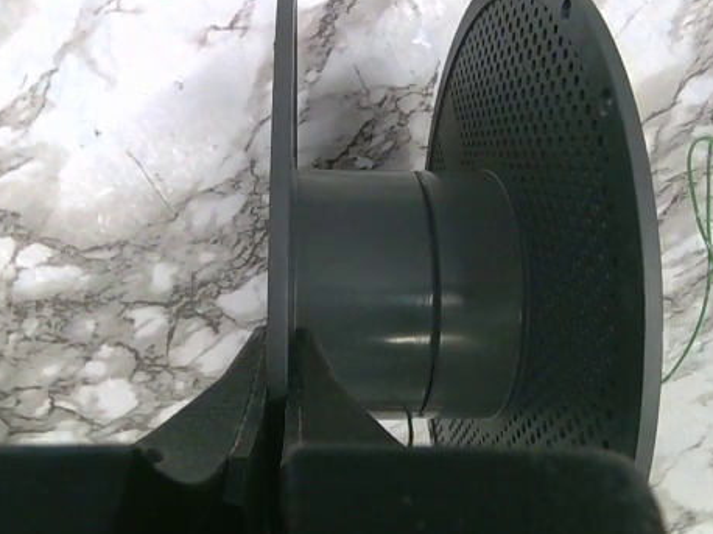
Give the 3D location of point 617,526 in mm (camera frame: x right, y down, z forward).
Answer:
(13, 13, 32)

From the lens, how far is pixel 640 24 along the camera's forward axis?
0.31 m

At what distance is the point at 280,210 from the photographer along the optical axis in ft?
0.40

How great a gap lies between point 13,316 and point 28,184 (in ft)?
0.21

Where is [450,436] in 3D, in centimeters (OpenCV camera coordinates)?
(3.3, 6.0, 21.9)

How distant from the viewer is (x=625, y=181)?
0.13 m

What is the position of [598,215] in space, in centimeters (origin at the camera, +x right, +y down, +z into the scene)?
(5.3, -1.1, 13.7)

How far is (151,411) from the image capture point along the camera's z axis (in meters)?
0.31

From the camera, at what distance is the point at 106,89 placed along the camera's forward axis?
10.61 inches

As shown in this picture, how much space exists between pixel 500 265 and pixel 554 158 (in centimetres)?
3.4

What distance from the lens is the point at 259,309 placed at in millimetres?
305

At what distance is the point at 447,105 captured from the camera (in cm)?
23.2

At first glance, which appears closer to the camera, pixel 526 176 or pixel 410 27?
pixel 526 176

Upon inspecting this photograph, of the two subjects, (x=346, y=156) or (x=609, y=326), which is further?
(x=346, y=156)

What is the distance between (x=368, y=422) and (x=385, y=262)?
88mm

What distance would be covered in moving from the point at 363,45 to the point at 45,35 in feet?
0.47

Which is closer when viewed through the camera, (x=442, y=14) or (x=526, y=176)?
(x=526, y=176)

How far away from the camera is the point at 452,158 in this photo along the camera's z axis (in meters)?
0.23

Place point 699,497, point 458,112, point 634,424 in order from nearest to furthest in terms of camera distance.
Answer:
point 634,424 → point 458,112 → point 699,497

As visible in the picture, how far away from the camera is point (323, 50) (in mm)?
282

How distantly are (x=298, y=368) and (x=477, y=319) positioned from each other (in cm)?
7.4

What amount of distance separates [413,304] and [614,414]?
0.06 meters

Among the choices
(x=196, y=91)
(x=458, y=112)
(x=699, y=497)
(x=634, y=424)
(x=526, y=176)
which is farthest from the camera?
(x=699, y=497)
